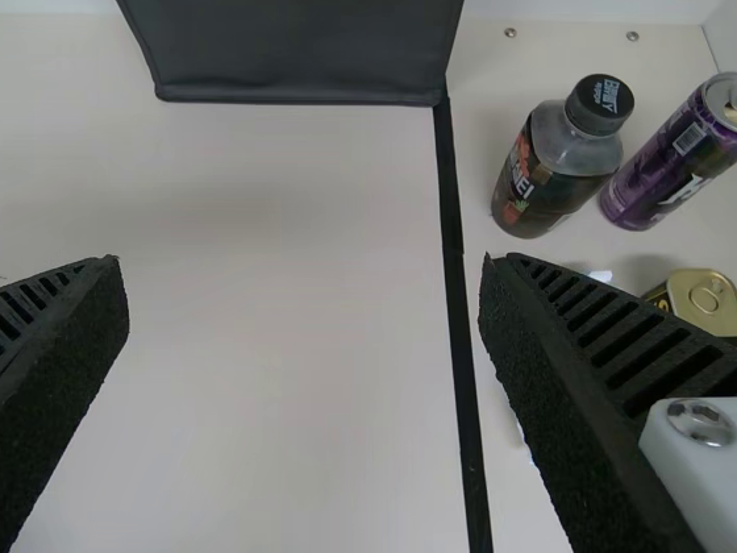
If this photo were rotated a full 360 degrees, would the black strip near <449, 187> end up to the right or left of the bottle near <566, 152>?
left

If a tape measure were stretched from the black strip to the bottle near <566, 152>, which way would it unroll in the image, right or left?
right

